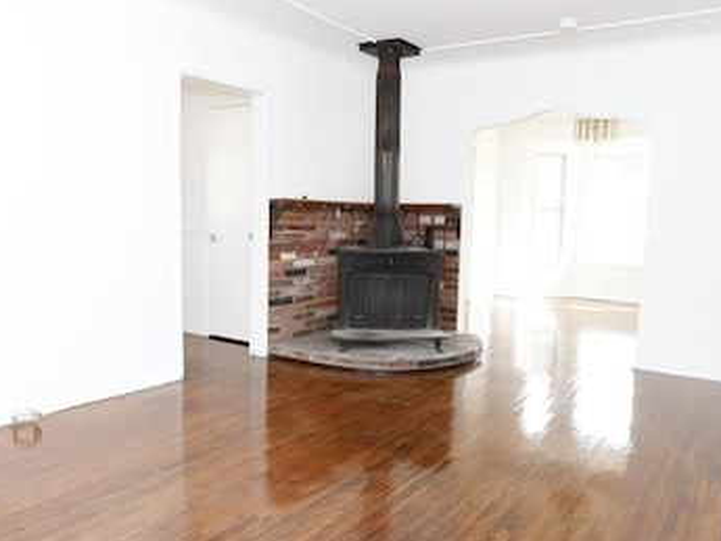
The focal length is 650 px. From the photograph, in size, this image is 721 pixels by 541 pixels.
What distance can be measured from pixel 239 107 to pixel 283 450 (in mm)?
3346

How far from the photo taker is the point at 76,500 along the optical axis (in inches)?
107

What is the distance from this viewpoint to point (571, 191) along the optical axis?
9.42m

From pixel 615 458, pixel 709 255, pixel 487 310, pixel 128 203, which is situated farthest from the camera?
pixel 487 310

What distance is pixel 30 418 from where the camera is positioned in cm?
364

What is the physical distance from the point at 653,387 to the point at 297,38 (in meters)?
3.81

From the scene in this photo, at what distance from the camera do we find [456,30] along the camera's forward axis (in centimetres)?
496

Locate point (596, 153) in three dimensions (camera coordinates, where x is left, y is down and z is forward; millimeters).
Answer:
(-3301, -1641, 9276)

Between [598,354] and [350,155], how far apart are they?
2890 millimetres

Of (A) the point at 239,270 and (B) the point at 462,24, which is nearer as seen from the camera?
(B) the point at 462,24

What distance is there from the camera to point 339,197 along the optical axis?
6.14 m

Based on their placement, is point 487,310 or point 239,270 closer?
point 239,270

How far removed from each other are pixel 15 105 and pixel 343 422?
2.53 m

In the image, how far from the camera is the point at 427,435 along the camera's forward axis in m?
3.63

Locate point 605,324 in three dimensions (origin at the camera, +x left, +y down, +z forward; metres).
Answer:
(-2.68, 0.60, 7.27)

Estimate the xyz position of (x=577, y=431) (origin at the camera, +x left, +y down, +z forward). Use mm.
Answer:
(-1238, 919, 3768)

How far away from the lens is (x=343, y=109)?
6.11 metres

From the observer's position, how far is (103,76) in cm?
392

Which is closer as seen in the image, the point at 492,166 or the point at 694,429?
the point at 694,429

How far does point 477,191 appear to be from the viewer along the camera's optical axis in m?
8.79

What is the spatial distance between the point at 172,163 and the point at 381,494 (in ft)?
8.73

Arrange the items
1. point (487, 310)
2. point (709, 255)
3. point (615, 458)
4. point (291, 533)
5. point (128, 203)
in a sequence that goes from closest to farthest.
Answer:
point (291, 533), point (615, 458), point (128, 203), point (709, 255), point (487, 310)

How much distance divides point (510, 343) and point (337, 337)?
181 centimetres
